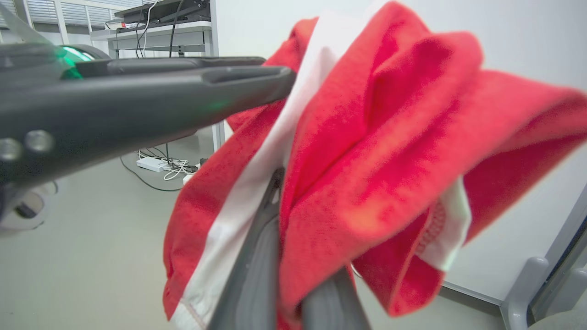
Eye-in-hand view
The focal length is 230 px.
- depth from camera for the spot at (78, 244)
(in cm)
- 83.1 cm.
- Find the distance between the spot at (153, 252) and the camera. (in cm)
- 80.0 cm.
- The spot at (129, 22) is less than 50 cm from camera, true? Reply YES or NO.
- NO.
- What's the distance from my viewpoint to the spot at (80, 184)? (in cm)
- 124.7 cm.
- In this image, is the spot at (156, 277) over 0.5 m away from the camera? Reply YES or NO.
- YES.
